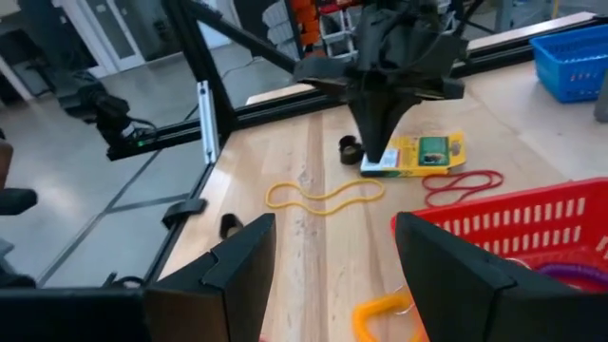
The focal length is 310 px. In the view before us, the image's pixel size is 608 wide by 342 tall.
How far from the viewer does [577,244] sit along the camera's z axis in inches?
9.00

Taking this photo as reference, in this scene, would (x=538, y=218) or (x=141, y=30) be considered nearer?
(x=538, y=218)

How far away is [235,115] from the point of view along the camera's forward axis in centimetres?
59.9

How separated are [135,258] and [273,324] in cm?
173.5

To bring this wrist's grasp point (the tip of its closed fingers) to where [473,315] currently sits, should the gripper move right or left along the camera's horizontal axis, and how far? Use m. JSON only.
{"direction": "right", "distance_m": 0.025}

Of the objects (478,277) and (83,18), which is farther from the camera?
(83,18)

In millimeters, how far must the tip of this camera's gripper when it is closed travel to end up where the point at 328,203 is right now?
248

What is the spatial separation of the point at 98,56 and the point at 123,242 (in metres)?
4.29

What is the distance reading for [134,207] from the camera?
2.15 metres

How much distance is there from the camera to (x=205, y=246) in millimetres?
353

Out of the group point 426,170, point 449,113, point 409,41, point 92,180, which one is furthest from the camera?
point 92,180

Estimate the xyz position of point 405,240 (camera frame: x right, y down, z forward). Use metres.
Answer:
(0.032, 0.022, 0.097)

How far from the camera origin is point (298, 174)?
42.4 cm

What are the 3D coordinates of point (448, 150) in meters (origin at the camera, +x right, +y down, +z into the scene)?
(0.169, -0.026, 0.362)

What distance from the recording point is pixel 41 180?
3087 mm

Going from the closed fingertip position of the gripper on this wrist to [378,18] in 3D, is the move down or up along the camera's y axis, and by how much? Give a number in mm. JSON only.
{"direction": "up", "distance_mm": 167}

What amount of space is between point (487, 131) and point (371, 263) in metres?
0.24

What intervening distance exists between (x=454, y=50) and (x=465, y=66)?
0.31 metres

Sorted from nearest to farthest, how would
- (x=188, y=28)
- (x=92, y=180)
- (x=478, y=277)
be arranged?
(x=478, y=277), (x=188, y=28), (x=92, y=180)

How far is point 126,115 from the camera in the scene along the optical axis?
650 millimetres

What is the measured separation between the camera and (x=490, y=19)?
3388mm

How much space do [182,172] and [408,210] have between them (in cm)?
235.0

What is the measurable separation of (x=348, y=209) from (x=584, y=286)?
19.8 centimetres

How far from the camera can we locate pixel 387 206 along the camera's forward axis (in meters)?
0.33

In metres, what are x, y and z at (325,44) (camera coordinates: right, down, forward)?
(0.135, -0.867, 2.075)

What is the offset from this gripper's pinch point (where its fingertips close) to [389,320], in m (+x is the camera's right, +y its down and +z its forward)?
(0.052, 0.092, 0.118)

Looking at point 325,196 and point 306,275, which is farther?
point 325,196
